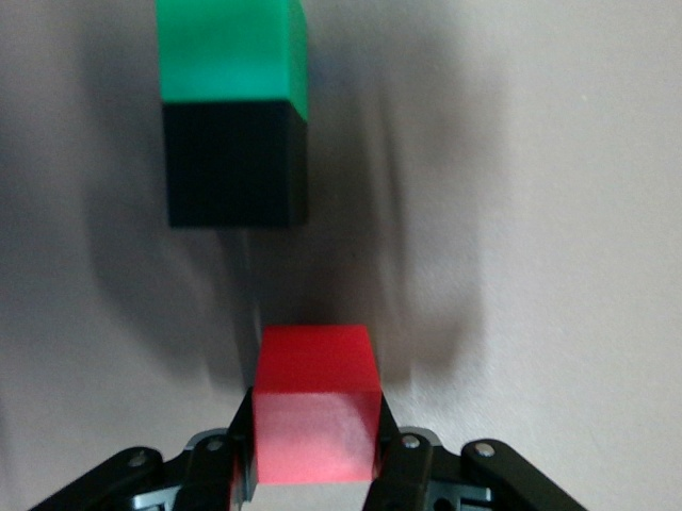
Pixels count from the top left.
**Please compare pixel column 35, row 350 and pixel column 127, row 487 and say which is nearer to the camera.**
pixel column 127, row 487

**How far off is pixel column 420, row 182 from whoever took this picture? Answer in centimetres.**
around 14.6 centimeters

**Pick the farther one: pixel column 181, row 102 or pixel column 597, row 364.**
pixel column 597, row 364

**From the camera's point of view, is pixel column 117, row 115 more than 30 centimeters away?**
no

